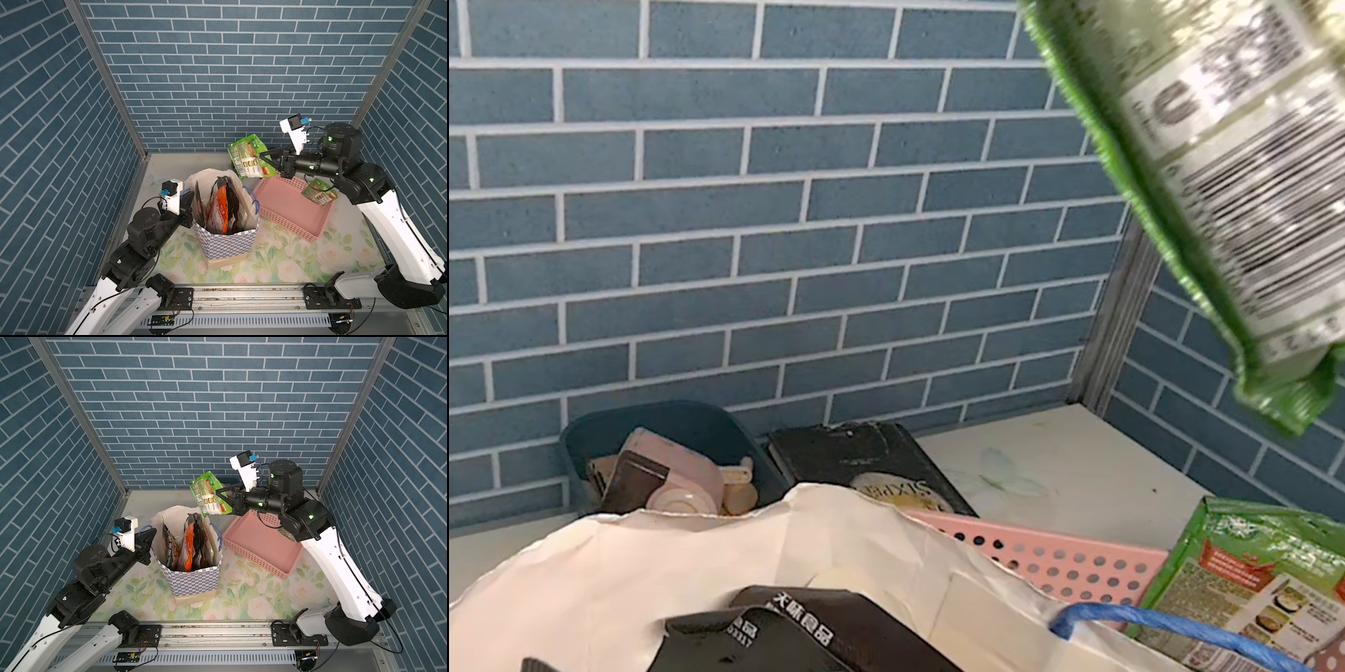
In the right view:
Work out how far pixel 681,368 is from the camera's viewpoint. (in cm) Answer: 70.5 centimetres.
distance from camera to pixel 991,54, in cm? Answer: 78.3 centimetres.
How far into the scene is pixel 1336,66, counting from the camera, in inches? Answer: 7.6 inches.
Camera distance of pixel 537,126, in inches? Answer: 21.4 inches.
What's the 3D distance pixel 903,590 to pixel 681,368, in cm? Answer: 47.4 centimetres.
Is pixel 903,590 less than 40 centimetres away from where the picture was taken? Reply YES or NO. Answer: YES.
